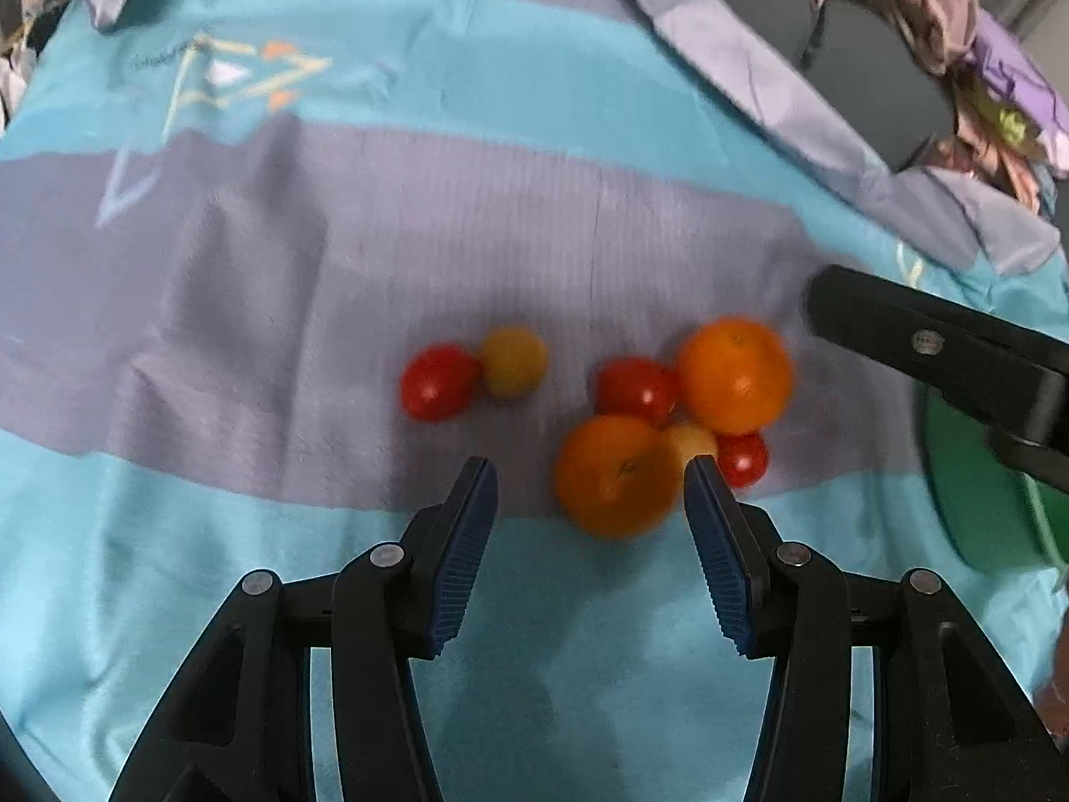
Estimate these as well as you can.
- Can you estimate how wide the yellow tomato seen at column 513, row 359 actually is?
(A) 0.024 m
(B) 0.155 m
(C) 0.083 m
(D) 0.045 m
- A
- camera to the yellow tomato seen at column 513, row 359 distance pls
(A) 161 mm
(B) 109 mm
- A
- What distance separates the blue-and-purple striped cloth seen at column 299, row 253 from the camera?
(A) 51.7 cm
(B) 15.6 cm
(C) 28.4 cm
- B
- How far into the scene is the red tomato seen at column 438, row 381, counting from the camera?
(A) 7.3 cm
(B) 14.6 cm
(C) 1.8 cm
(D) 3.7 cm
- B
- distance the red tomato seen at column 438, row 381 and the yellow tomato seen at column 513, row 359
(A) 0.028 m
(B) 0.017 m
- A
